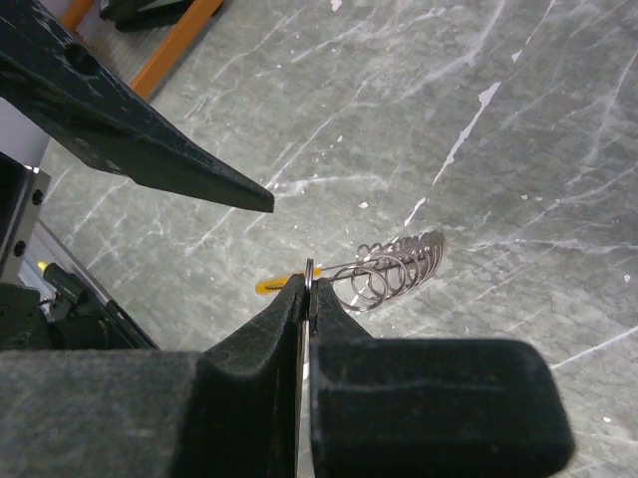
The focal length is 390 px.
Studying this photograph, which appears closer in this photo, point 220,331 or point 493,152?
point 493,152

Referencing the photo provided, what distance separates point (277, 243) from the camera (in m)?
0.408

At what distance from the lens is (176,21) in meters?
0.457

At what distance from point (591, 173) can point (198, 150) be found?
298 mm

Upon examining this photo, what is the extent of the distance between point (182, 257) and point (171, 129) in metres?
0.358

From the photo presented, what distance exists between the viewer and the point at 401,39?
0.359m

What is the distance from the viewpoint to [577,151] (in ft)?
0.991

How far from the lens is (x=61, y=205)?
0.551 meters

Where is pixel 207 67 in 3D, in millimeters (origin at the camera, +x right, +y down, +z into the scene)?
(-136, -194, 448)

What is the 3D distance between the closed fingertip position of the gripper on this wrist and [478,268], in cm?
22.3

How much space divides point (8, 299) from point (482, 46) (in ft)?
1.189

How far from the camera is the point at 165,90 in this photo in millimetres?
473

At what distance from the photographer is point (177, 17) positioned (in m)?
0.453

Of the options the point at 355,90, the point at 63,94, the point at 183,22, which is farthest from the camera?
the point at 183,22

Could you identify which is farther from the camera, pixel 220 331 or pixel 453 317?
pixel 220 331

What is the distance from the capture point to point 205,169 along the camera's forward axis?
0.135 m

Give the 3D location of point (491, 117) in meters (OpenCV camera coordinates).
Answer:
(0.139, -0.100, 0.327)

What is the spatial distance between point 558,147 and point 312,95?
0.747 ft

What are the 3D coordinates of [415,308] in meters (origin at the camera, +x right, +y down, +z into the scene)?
(0.079, 0.064, 0.350)

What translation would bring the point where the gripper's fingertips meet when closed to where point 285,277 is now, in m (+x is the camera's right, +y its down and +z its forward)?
(-0.039, 0.025, 0.254)

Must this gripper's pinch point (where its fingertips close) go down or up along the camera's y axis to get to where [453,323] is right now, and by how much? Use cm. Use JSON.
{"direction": "down", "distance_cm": 5.8}

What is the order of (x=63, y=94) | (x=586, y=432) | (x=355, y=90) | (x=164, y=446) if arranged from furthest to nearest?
(x=355, y=90), (x=586, y=432), (x=63, y=94), (x=164, y=446)

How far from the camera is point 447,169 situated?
0.341 metres

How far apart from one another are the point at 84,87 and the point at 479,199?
11.73 inches

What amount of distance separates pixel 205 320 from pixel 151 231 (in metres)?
0.133

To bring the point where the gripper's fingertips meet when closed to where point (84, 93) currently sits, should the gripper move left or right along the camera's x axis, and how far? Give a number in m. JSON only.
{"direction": "left", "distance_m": 0.063}

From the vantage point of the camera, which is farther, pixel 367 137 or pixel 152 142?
pixel 367 137
